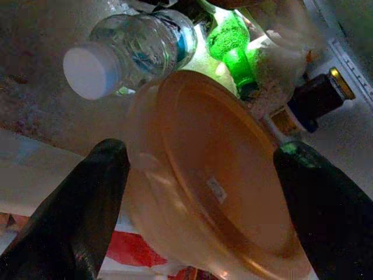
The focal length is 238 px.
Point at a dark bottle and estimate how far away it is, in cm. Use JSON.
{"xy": [317, 96], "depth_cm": 39.8}
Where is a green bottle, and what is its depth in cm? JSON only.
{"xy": [230, 43], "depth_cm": 32.8}
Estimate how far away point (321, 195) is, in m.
0.071
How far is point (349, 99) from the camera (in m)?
0.383
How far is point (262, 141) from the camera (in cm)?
18.6
